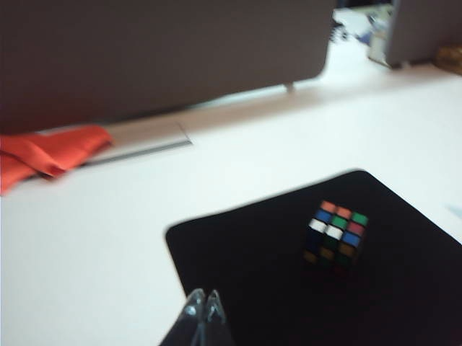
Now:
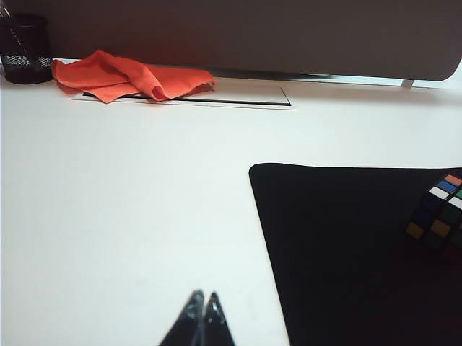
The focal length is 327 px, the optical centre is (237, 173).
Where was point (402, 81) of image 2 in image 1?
[284, 86]
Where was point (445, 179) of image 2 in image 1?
[321, 206]
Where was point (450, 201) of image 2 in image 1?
[327, 232]
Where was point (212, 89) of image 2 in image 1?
[110, 144]
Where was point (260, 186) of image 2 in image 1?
[175, 250]
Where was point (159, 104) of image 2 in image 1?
[58, 177]
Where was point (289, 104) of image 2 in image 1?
[189, 140]
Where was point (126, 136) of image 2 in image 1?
[31, 232]
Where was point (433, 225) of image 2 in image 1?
[321, 252]
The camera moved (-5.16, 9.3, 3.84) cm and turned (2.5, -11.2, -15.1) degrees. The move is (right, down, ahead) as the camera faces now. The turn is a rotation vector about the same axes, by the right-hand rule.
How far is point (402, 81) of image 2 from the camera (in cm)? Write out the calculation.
Match in image 1: (284, 86)
Lens distortion: small
Corrected for the turn = (284, 86) rotated by (-2.5, 11.2, 15.1) degrees = (371, 121)
Shift in y = 121 − 81 = 40 px
Pixels from centre = 121 − 173 = -52 px
Depth = (focal length × move down − pixels from centre × move ahead) ÷ shift = (327 × 9.3 − (-52) × 3.84) ÷ 40 = (3041.1 − (-199.68)) ÷ 40 = 3240.78 ÷ 40 = 81.0 cm
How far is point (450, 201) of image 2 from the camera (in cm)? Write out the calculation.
Match in image 1: (327, 232)
Lens distortion: small
Corrected for the turn = (327, 232) rotated by (-2.5, 11.2, 15.1) degrees = (379, 284)
Shift in y = 284 − 201 = 83 px
Pixels from centre = 284 − 173 = 111 px
Depth = (focal length × move down − pixels from centre × move ahead) ÷ shift = (327 × 9.3 − 111 × 3.84) ÷ 83 = (3041.1 − 426.24) ÷ 83 = 2614.86 ÷ 83 = 31.5 cm
